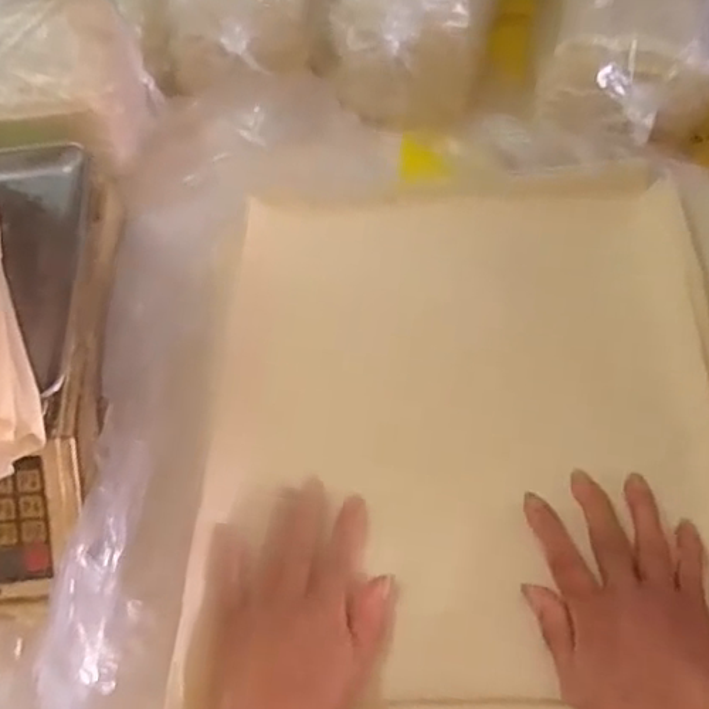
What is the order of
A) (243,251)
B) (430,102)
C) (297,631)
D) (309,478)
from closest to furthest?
(297,631)
(309,478)
(243,251)
(430,102)

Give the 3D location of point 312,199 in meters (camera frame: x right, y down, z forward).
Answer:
(-0.036, -0.132, 0.699)

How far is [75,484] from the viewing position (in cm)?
51.5

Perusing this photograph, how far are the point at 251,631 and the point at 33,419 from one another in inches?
6.94

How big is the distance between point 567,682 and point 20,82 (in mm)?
578

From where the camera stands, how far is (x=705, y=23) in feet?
2.224

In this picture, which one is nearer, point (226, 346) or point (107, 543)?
point (107, 543)

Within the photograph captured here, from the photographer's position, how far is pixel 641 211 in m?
0.658

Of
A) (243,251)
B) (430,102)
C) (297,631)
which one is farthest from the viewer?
(430,102)

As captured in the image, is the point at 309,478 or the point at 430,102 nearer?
the point at 309,478

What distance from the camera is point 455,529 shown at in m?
0.538

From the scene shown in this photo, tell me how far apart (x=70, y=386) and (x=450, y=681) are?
292 millimetres

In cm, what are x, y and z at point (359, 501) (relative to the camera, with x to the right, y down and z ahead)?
(0.2, 9.5, 55.1)

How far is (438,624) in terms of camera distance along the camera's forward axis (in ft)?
1.664

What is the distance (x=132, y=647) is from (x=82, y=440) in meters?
0.129

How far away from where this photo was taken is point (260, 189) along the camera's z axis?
0.698m

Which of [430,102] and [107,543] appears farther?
[430,102]

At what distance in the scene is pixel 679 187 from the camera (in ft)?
2.180

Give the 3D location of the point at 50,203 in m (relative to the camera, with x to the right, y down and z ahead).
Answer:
(-0.222, -0.111, 0.593)

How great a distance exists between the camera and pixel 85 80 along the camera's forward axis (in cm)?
65.8

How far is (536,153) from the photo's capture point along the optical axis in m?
0.693

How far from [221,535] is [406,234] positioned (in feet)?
0.947

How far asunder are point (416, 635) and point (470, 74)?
494 mm
